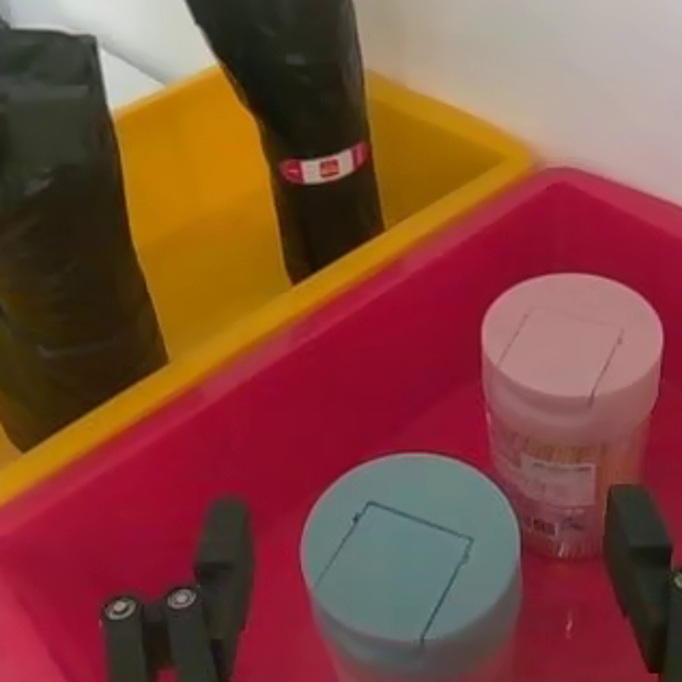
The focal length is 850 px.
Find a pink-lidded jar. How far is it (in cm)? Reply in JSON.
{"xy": [571, 341], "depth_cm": 23.2}
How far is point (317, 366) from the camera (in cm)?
27.3
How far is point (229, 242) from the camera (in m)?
0.421
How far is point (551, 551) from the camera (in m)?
0.271
